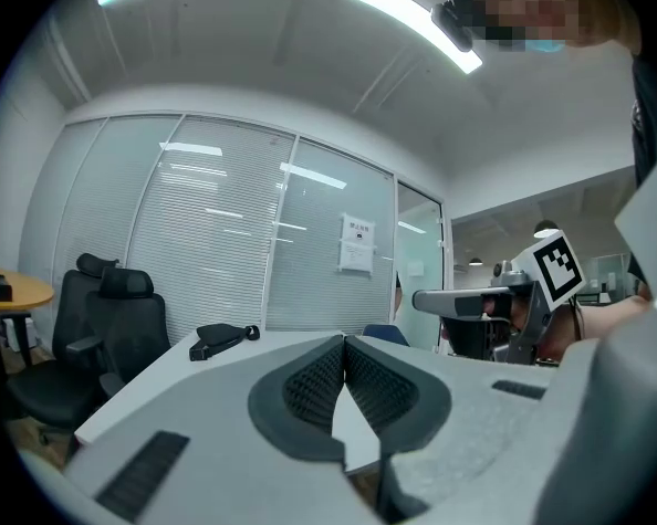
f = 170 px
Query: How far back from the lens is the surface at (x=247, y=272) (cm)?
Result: About 105.3 cm from the camera.
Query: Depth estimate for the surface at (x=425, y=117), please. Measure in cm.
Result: 159.4 cm or so.
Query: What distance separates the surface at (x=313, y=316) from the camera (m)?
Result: Its depth is about 1.189 m.
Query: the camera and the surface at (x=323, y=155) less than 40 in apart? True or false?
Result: false
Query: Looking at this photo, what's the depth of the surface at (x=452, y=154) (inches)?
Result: Approximately 74.2 in.
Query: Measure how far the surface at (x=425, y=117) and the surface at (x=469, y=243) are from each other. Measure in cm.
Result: Best guess: 378.5 cm.
